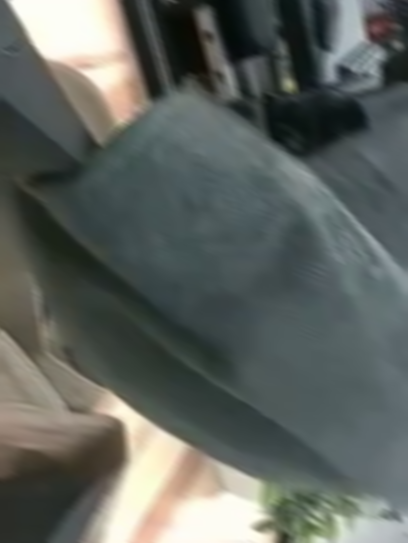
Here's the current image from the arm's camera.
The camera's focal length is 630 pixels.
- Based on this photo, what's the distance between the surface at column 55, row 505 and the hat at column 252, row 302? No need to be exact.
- roughly 45mm
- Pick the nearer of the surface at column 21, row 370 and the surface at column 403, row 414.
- the surface at column 403, row 414
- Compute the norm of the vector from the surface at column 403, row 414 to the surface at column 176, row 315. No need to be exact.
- roughly 43mm
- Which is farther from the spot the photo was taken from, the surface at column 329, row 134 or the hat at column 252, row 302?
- the surface at column 329, row 134
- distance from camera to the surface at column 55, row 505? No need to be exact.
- roughly 91mm
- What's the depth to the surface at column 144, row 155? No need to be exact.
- roughly 104mm
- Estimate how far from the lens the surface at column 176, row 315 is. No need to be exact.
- roughly 110mm
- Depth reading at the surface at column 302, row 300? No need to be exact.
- roughly 107mm
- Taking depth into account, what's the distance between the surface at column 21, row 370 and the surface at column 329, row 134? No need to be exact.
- roughly 202mm
